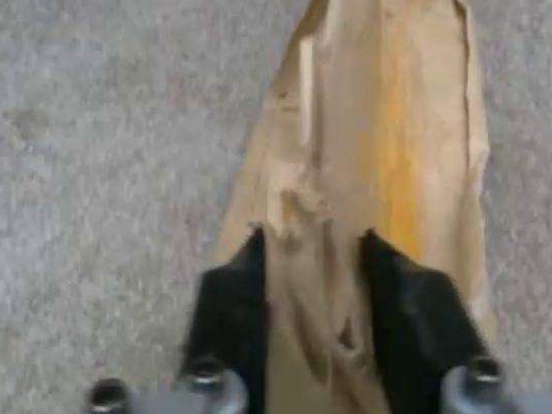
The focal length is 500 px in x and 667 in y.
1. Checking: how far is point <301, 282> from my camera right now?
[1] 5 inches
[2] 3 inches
1
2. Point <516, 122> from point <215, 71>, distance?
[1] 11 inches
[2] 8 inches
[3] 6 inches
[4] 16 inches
3
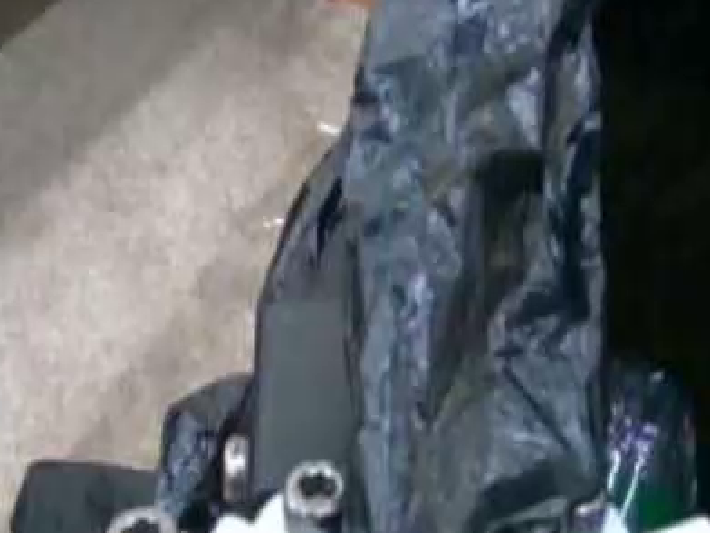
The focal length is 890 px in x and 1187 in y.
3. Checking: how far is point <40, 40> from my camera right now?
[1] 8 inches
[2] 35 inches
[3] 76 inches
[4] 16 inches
2
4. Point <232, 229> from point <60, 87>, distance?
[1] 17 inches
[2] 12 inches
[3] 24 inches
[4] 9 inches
4
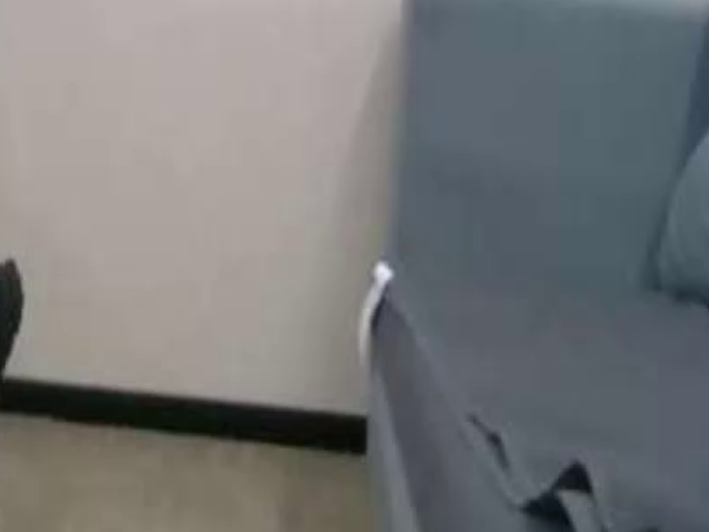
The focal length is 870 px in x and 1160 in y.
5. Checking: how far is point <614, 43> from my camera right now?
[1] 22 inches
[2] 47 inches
2
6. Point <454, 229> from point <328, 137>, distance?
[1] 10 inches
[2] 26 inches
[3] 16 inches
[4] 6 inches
1
